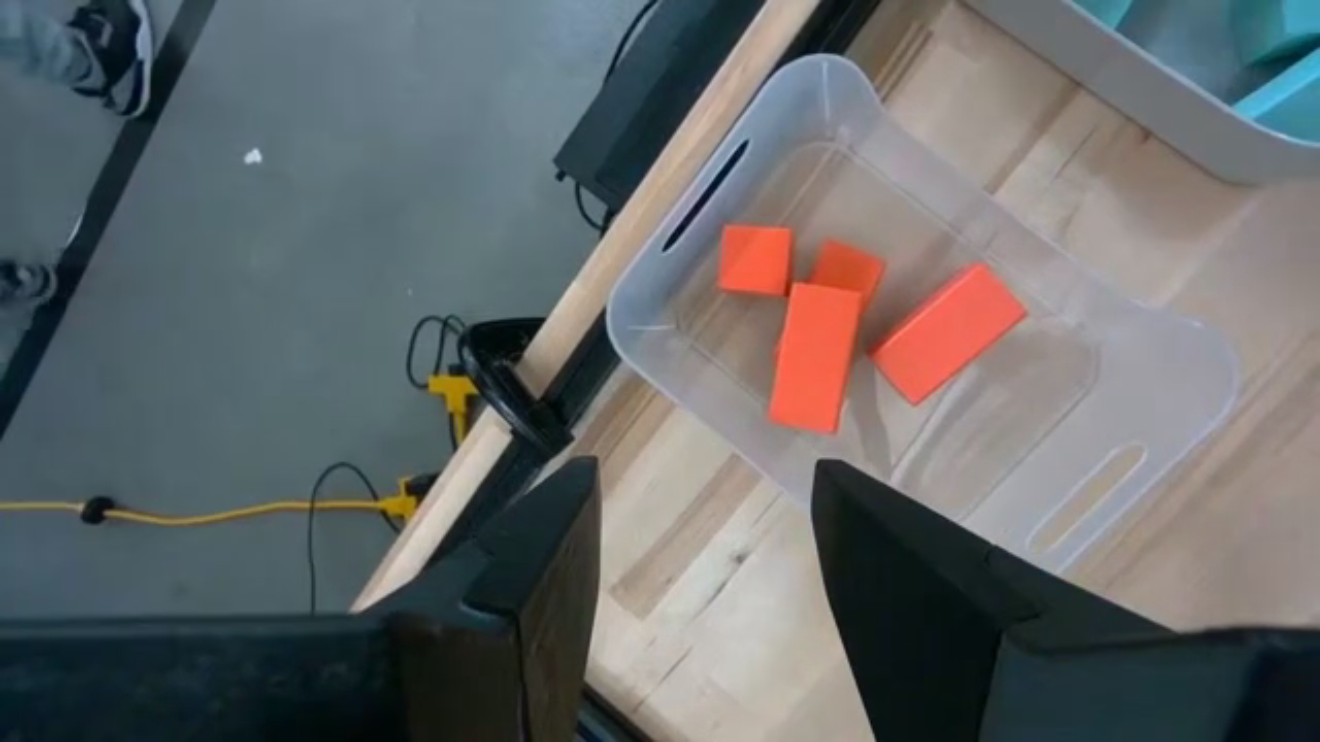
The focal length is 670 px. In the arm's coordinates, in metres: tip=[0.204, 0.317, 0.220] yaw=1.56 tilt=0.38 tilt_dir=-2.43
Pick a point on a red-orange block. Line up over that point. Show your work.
Red-orange block: at (974, 310)
Where the gripper would land: (801, 390)
Gap right in the picture: about 0.071 m
Gap up in the picture: about 0.036 m
Picture right, in the arm's axes = (cos(yaw), sin(yaw)) = (cos(1.56), sin(1.56)) = (0.011, 1.000)
Picture up, in the arm's axes = (-sin(yaw), cos(yaw)) = (-1.000, 0.011)
Move = gap right * picture right + gap up * picture up = 0.071 * (0.011, 1.000) + 0.036 * (-1.000, 0.011) = (-0.035, 0.071) m
New position = tip + move = (0.204, 0.317) + (-0.035, 0.071) = (0.169, 0.388) m
Distance to move = sqrt((-0.035)^2 + 0.071^2) = 0.079 m
Lined up already (within 0.02 m)? 0.079 >= 0.02, so no
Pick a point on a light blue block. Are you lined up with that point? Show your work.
Light blue block: at (1281, 106)
Where the gripper would land: (801, 390)
Gap right in the picture: about 0.177 m
Gap up in the picture: about 0.111 m
Picture right, in the arm's axes = (cos(yaw), sin(yaw)) = (cos(1.56), sin(1.56)) = (0.011, 1.000)
Picture up, in the arm's axes = (-sin(yaw), cos(yaw)) = (-1.000, 0.011)
Move = gap right * picture right + gap up * picture up = 0.177 * (0.011, 1.000) + 0.111 * (-1.000, 0.011) = (-0.109, 0.178) m
New position = tip + move = (0.204, 0.317) + (-0.109, 0.178) = (0.095, 0.495) m
Distance to move = sqrt((-0.109)^2 + 0.178^2) = 0.209 m
Lined up (within 0.02 m)? 0.209 >= 0.02, so no
